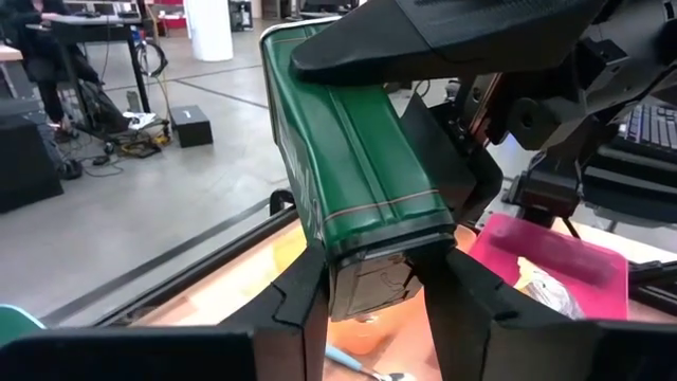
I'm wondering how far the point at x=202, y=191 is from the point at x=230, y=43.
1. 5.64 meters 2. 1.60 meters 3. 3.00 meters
3.
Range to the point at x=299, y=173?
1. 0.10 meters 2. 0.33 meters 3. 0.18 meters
1.
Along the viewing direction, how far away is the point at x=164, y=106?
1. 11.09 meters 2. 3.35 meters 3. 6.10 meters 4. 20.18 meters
2.
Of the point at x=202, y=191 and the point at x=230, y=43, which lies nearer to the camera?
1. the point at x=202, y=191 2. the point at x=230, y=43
1.
